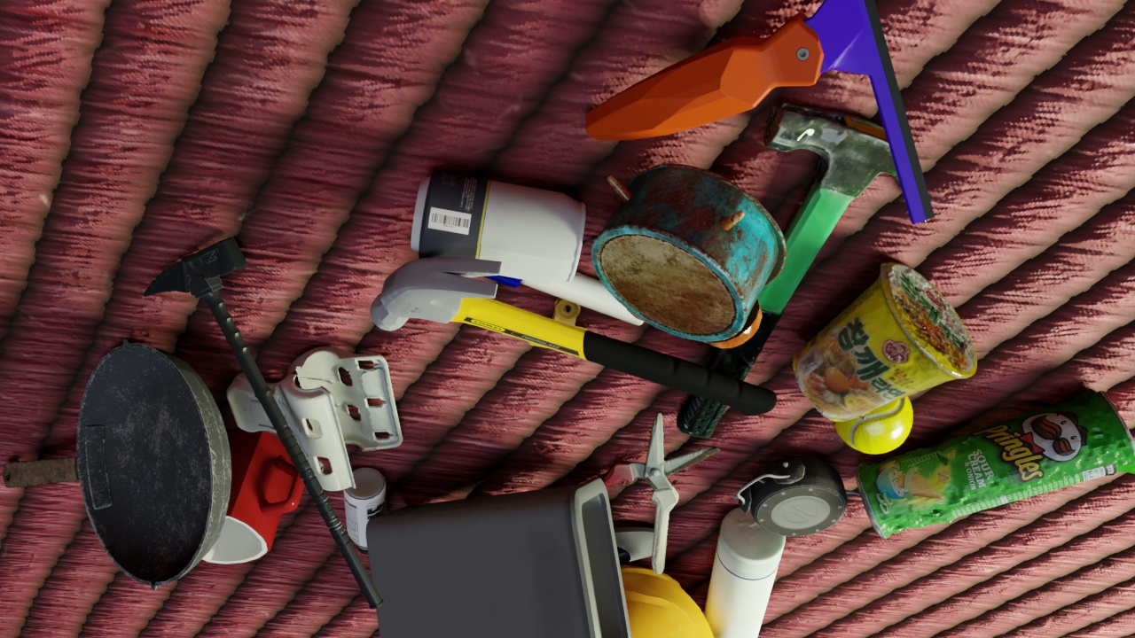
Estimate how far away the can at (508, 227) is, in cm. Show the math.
Edge pixels: (413, 213), (582, 245)
Physical span across the line of sight: about 12.1 cm
Span in pixels = sqrt((582 - 413)^2 + (245 - 213)^2) = 172 px
Focal length: about 810 px
Distance = focal length * physical span / span in pixels = 810 * 12.1 / 172 = 57.0 cm
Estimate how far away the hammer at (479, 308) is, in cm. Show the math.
Edge pixels: (374, 300), (776, 395)
Physical span across the line of sight: about 31.3 cm
Span in pixels = sqrt((776 - 374)^2 + (395 - 300)^2) = 413 px
Distance = focal length * physical span / span in pixels = 810 * 31.3 / 413 = 61.4 cm
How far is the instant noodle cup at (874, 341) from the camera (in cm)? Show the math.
Edge pixels: (825, 418), (945, 298)
Physical span across the line of sight: about 13.1 cm
Span in pixels = sqrt((945 - 825)^2 + (418 - 298)^2) = 170 px
Distance = focal length * physical span / span in pixels = 810 * 13.1 / 170 = 62.4 cm
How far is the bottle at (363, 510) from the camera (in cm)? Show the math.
Edge pixels: (365, 466), (365, 552)
Physical span across the line of sight: about 8.8 cm
Span in pixels = 552 - 466 = 86 px
Distance = focal length * physical span / span in pixels = 810 * 8.8 / 86 = 82.9 cm
